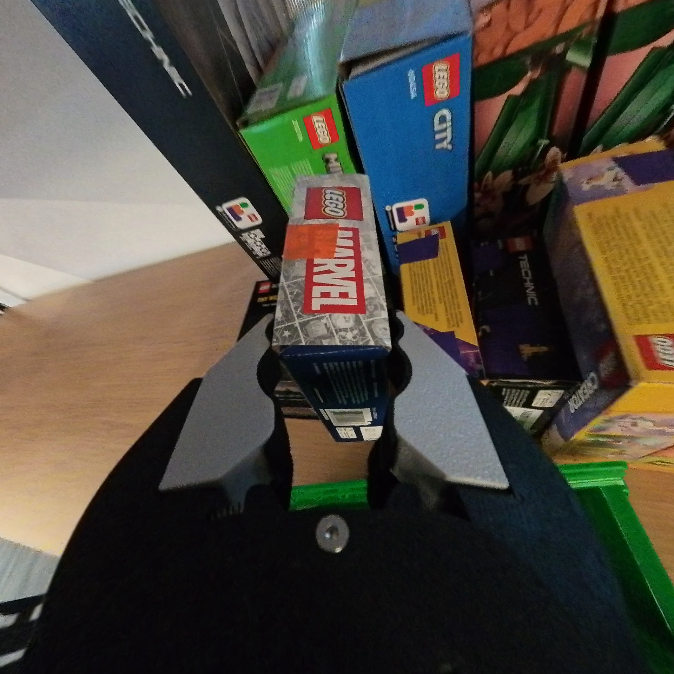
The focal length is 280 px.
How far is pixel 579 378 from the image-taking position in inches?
6.04

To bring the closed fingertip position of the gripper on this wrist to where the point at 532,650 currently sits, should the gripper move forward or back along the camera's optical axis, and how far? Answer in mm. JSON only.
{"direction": "back", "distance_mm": 115}

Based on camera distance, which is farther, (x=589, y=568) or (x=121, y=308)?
(x=121, y=308)

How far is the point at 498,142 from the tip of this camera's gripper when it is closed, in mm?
178

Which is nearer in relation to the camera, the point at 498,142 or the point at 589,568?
the point at 589,568

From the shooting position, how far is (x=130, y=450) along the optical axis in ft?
0.227

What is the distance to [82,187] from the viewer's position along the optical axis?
0.595 meters

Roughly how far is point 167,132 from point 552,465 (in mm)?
297

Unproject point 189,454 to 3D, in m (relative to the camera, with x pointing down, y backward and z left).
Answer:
(0.028, -0.068, 0.036)

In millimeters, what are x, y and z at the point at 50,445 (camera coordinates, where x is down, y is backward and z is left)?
(210, -547, 554)

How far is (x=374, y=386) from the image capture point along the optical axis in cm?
12.9

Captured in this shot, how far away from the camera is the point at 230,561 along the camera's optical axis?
0.154 ft

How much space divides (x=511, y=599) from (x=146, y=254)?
928 millimetres

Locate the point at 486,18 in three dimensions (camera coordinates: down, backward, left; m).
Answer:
(-0.171, -0.152, -0.080)

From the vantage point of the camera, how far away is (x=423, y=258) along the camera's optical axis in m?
0.216

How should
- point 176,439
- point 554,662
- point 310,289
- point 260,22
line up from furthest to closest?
point 260,22 → point 310,289 → point 176,439 → point 554,662

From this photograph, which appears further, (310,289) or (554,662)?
(310,289)

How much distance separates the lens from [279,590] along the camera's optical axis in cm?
4.4

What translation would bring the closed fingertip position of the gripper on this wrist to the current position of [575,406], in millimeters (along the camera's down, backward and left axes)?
(54, -14, -142)

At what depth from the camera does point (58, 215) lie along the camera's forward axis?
0.674 m

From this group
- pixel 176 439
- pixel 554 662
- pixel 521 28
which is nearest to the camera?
pixel 554 662

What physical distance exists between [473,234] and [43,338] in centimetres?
110.9

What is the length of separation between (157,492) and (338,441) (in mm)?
144

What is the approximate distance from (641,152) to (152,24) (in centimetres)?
28.3

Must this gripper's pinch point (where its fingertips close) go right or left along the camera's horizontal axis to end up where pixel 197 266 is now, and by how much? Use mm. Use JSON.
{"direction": "left", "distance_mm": 328}

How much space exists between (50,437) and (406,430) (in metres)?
0.782

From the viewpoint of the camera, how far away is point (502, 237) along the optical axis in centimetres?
21.6
